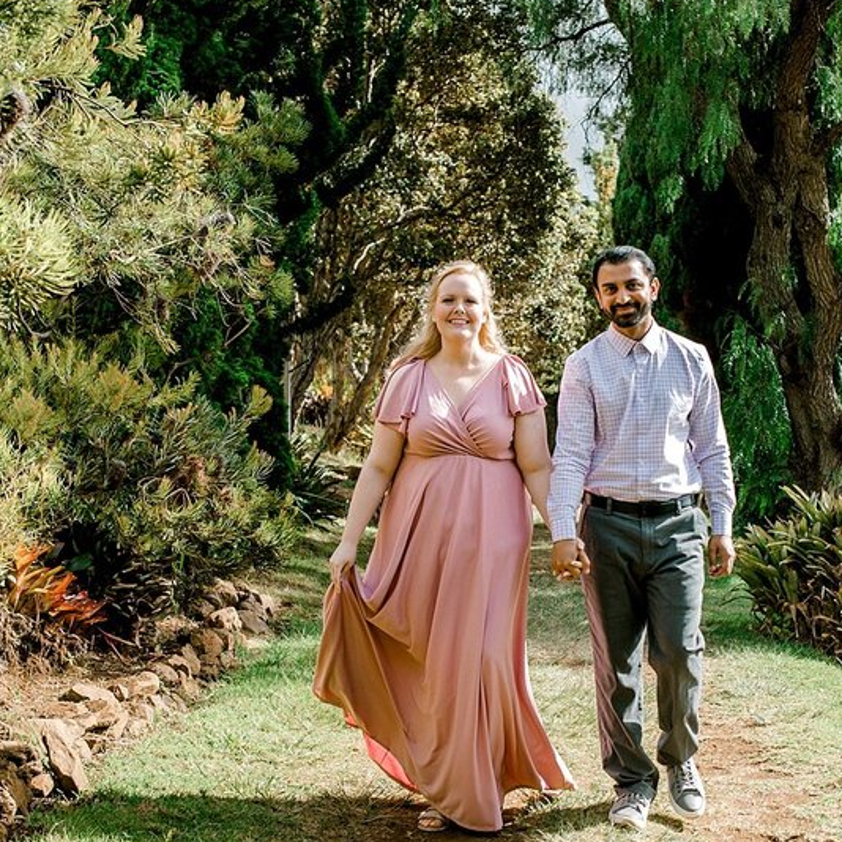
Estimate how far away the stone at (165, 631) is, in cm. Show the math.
Edges: (137, 645), (194, 622)
Physical size ≈ 39.0 cm
Size in the image = √((194 - 137)² + (645 - 622)²) = 61 px
Focal length ≈ 1200 px
Depth = focal length × physical size / size in the image = 1200 × 39.0 / 61 = 767.2 cm
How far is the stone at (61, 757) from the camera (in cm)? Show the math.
Edges: (57, 718), (76, 796)
Physical size ≈ 32.1 cm
Size in the image = √((76 - 57)² + (796 - 718)²) = 80 px
Depth = focal length × physical size / size in the image = 1200 × 32.1 / 80 = 481.5 cm
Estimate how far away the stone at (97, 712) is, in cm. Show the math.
Edges: (76, 712), (126, 712)
Physical size ≈ 24.8 cm
Size in the image = 126 - 76 = 50 px
Depth = focal length × physical size / size in the image = 1200 × 24.8 / 50 = 595.2 cm
